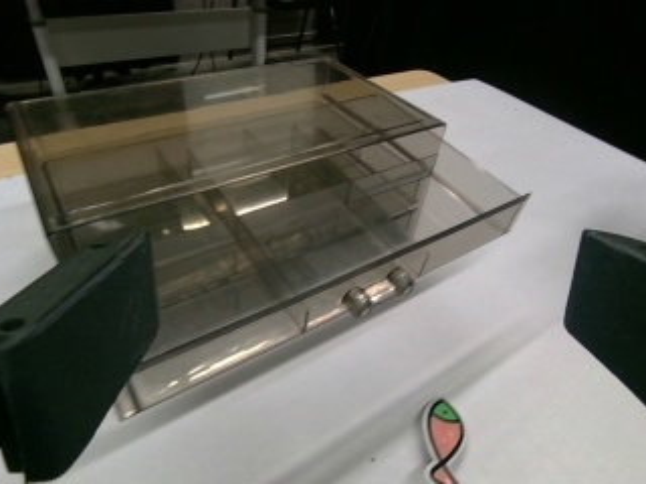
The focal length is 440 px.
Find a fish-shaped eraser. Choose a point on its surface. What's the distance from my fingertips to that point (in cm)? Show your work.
Where the fingertips would meet: pixel (370, 250), depth ≈ 11.2 cm
Fish-shaped eraser: pixel (443, 422), depth ≈ 23.7 cm
Forward = object depth - fingertip depth = 23.7 - 11.2 = 12.5 cm
Right of the fingertips ≈ 5.1 cm
Down from the fingertips ≈ 9.6 cm
Total distance = sqrt(forward^2 + right^2 + down^2) = sqrt(12.5^2 + 5.1^2 + 9.6^2) = 16.6 cm
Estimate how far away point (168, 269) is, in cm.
21.2
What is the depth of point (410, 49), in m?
1.441
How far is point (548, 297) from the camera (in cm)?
32.4
